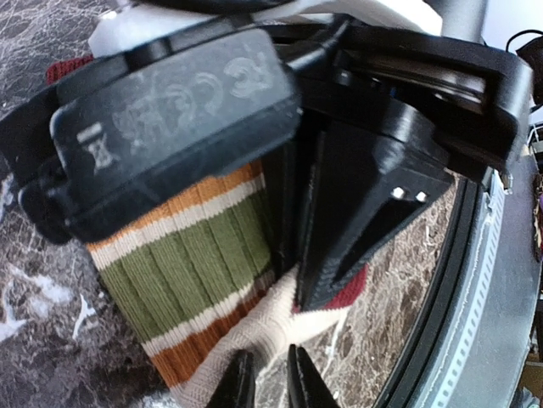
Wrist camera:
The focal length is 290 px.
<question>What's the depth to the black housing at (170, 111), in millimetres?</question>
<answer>The depth is 36 millimetres.</answer>
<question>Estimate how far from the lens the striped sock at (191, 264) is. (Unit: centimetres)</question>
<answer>About 10.4 centimetres.</answer>
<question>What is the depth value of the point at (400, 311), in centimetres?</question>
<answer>I'd say 17.3 centimetres.</answer>
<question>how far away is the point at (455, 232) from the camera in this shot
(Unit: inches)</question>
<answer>I'd say 8.6 inches.</answer>
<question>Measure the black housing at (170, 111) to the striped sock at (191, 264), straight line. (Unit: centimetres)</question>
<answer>Best guess: 7.7 centimetres.</answer>
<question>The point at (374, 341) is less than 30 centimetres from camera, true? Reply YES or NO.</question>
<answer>YES.</answer>
